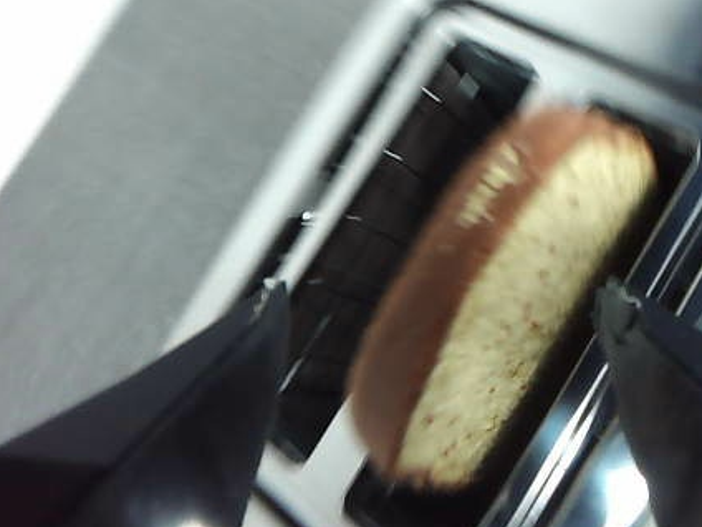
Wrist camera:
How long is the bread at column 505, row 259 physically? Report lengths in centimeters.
10.4 centimeters
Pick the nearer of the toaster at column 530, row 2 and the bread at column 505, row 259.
The bread
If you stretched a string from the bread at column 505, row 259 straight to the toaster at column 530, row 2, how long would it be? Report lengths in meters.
0.100 meters
